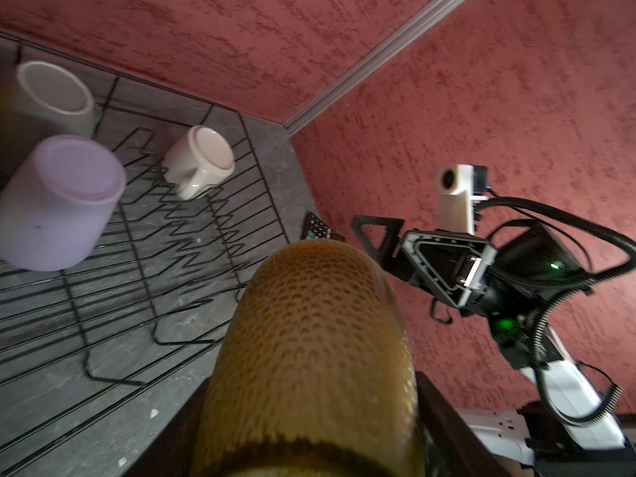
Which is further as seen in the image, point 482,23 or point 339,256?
point 482,23

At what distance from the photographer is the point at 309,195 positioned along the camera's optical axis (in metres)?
0.84

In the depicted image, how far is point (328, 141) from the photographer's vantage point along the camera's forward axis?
868 millimetres

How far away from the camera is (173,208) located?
43.3 centimetres

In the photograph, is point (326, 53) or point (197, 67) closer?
point (197, 67)

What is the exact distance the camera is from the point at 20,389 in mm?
249

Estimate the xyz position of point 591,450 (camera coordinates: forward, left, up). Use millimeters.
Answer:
(376, -373, -271)

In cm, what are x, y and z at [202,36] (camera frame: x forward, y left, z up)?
(46.3, 20.2, 33.1)

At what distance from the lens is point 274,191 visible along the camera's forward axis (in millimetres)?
694

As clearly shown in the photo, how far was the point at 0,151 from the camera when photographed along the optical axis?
0.25 m

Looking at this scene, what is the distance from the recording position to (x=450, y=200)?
0.30 meters

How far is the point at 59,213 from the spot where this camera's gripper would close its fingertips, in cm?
24.5

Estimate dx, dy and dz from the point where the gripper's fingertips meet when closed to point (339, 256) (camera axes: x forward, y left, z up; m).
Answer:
(0.005, -0.011, 0.044)

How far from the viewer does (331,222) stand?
90.9 centimetres

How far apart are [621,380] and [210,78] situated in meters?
1.11

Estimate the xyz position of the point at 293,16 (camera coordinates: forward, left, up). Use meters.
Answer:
(0.507, 0.047, 0.395)

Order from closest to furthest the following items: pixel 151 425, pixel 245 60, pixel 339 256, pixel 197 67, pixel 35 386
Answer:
1. pixel 339 256
2. pixel 35 386
3. pixel 151 425
4. pixel 197 67
5. pixel 245 60

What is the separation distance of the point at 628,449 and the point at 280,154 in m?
0.82

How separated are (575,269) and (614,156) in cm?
50.6

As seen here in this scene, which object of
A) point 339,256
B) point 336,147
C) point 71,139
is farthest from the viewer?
point 336,147

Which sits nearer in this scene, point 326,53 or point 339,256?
point 339,256

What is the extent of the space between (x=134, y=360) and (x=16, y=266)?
154 millimetres

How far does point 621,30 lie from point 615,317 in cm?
56.0

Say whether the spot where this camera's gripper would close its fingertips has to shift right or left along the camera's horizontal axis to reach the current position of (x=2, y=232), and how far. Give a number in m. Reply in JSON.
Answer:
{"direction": "left", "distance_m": 0.273}

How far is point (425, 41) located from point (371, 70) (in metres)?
0.15

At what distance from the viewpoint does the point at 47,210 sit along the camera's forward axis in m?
0.21

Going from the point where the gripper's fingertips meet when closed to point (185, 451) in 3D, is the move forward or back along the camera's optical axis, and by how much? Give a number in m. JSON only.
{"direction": "back", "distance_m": 0.029}
